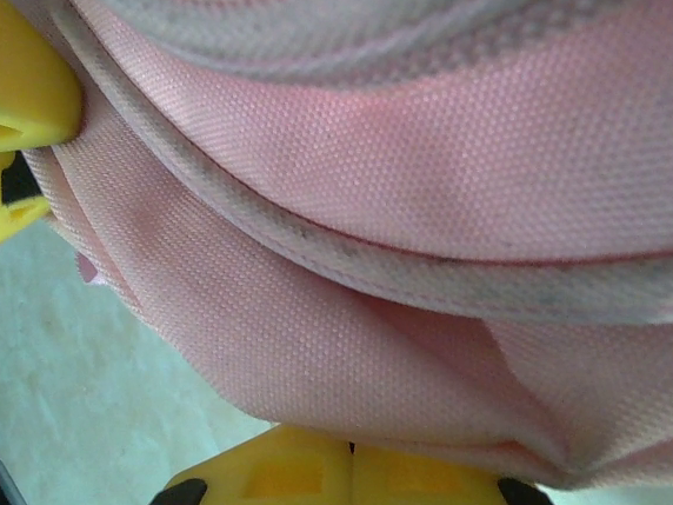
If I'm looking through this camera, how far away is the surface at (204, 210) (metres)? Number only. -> 0.072
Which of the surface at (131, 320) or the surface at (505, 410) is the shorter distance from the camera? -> surface at (505, 410)
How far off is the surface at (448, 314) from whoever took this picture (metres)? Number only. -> 0.062
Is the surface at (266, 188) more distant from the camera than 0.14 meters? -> no
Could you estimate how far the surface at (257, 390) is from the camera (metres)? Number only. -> 0.066
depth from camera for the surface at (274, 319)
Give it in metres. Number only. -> 0.064
